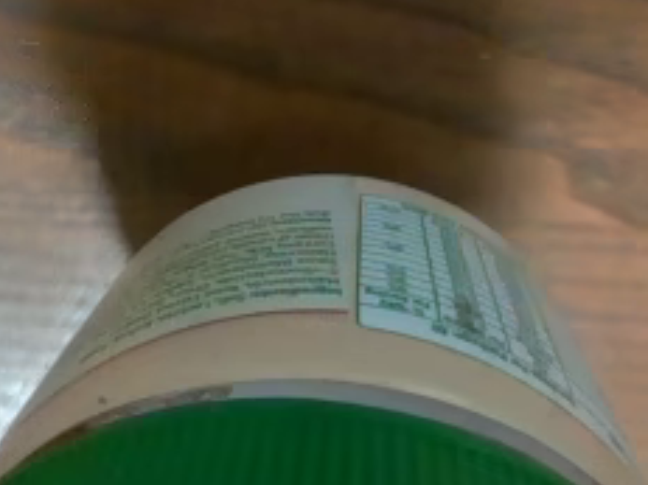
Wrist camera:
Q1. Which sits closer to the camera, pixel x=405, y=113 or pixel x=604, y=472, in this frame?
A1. pixel x=604, y=472

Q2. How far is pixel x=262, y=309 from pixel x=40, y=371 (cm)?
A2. 8.8

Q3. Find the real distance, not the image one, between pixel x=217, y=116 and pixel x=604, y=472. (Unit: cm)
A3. 9.0

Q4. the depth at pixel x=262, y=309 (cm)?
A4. 8.2

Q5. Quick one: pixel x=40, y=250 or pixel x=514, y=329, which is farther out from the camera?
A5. pixel x=40, y=250

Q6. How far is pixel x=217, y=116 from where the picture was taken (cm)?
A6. 14.7

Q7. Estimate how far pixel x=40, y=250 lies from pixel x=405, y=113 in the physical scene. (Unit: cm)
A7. 6.4

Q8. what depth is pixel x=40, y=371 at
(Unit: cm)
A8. 15.6

